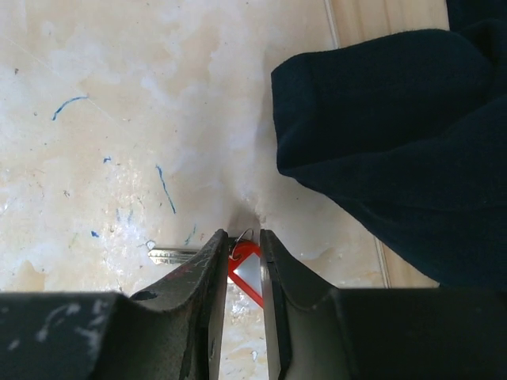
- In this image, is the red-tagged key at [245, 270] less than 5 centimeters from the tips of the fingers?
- yes
